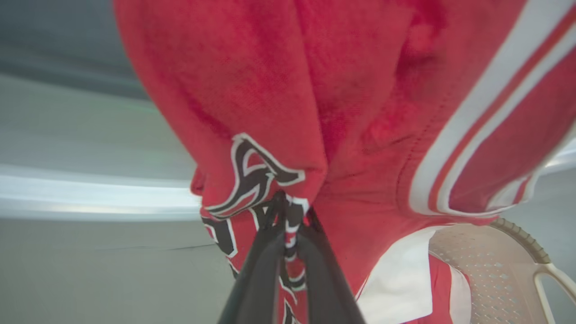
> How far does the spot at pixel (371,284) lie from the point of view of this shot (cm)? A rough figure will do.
Approximately 21 centimeters.
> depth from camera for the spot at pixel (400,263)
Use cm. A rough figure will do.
Approximately 22 centimeters.
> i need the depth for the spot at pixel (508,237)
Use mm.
Approximately 198 millimeters.
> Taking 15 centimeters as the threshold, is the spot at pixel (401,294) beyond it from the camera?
Yes.
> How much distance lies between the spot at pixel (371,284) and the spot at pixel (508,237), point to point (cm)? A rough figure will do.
Approximately 14 centimeters.
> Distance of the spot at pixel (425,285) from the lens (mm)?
Approximately 224 millimeters.
